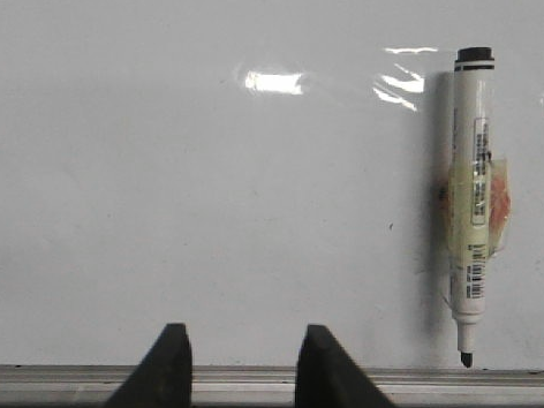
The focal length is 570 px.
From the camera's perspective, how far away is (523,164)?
267 mm

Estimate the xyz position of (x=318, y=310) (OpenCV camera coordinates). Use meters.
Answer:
(0.022, 0.051, 0.273)

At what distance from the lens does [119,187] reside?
9.96 inches

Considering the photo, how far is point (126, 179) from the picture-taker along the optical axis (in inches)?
9.94

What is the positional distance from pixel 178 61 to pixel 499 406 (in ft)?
0.736

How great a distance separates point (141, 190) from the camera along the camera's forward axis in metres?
0.254

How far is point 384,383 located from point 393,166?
0.106 metres

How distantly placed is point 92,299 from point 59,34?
11.9cm

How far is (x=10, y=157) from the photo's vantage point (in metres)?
0.246

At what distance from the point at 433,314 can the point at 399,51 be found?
0.409ft

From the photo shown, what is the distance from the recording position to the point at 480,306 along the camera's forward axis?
250mm

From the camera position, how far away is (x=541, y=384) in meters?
0.288

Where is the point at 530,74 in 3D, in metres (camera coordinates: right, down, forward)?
(0.114, -0.057, 0.259)

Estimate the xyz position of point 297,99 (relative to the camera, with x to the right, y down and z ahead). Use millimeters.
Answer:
(11, -46, 252)

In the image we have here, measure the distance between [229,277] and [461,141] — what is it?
0.118 m

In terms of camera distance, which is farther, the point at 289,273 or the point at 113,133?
the point at 289,273

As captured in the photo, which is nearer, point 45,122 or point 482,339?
point 45,122

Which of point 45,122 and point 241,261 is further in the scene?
point 241,261

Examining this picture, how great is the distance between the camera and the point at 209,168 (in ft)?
0.836

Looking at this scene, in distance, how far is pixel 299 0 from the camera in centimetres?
24.4

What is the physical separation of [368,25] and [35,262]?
18.2cm
